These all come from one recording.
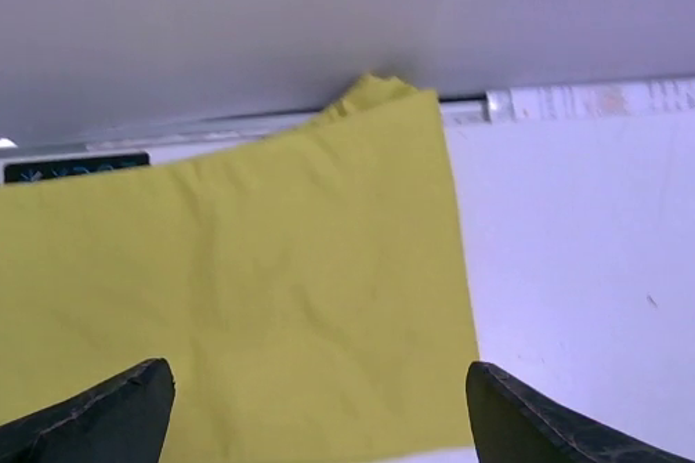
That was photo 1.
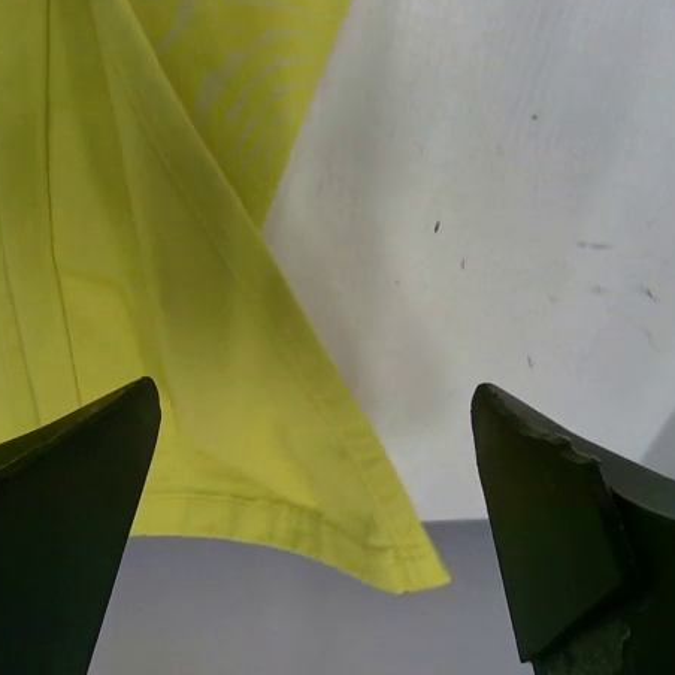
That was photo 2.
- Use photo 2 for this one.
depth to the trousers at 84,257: 8.2 in.
